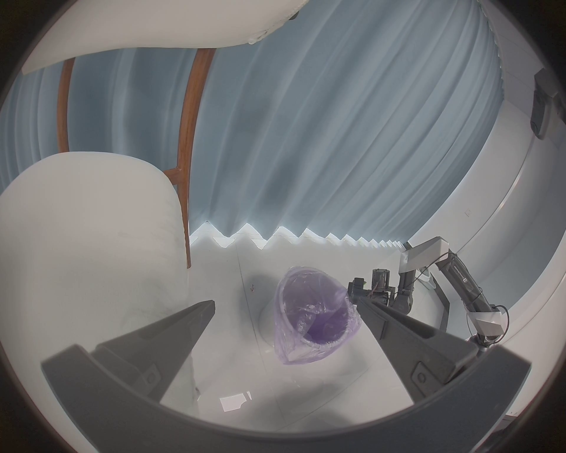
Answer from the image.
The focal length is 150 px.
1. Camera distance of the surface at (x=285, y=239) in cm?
87.2 cm
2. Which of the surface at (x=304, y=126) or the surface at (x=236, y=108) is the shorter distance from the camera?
the surface at (x=236, y=108)
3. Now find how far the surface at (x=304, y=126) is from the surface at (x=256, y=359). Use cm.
84.4 cm
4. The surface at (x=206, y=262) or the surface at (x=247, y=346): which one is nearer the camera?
the surface at (x=247, y=346)
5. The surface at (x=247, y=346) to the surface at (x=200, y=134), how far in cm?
69.8 cm
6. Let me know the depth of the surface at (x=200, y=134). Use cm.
40.0 cm
